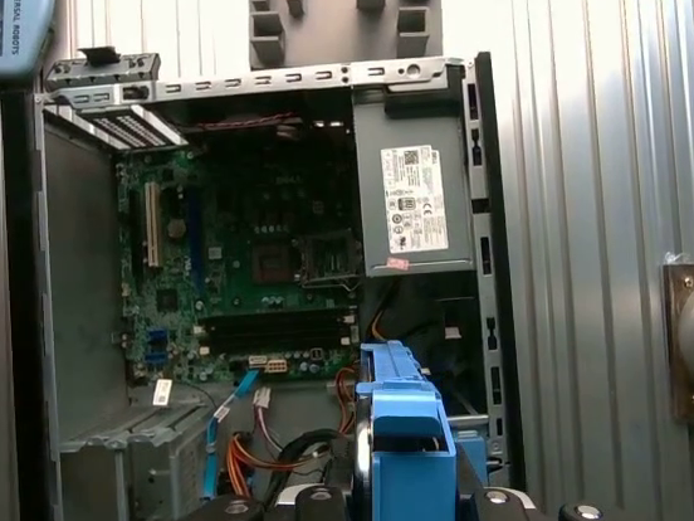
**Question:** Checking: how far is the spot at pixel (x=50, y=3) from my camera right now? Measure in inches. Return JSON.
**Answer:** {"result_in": 20.5}

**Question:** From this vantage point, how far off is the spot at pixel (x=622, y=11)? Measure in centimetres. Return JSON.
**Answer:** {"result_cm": 53.1}

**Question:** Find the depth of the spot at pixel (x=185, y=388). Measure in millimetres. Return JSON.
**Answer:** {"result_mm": 507}

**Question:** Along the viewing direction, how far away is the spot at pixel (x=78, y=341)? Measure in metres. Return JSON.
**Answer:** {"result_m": 0.436}

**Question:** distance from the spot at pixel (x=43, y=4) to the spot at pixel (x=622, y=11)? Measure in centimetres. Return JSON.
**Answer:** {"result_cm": 61.3}

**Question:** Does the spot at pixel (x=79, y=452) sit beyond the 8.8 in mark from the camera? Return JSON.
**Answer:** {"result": true}

